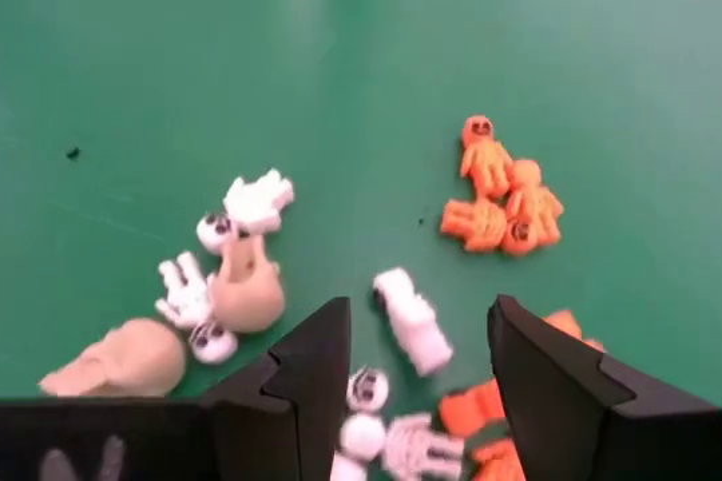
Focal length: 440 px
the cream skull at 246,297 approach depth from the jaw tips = 16 mm.
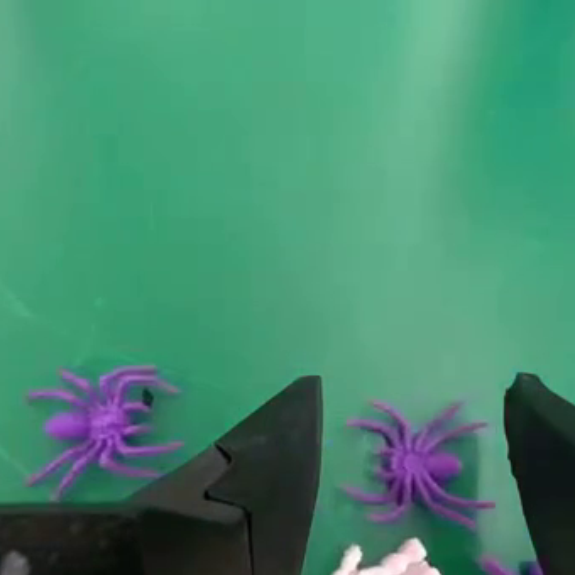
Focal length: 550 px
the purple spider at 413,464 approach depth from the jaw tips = 8 mm.
